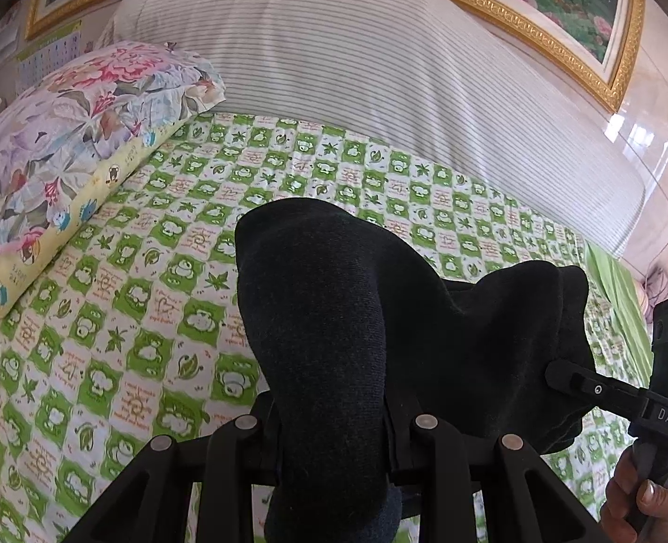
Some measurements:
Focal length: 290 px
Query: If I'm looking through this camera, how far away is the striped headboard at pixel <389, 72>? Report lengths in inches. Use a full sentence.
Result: The depth of the striped headboard at pixel <389, 72> is 15.5 in.
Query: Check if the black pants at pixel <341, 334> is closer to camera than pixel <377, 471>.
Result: nope
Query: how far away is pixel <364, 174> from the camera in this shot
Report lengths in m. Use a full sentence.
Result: Pixel <364, 174> is at a depth of 0.448 m.
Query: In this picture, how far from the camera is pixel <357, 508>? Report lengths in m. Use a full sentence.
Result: The camera is separated from pixel <357, 508> by 0.064 m.
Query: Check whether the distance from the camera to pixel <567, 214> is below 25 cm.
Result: nope
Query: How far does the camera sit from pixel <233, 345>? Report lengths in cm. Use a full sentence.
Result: The range from the camera to pixel <233, 345> is 22.7 cm.
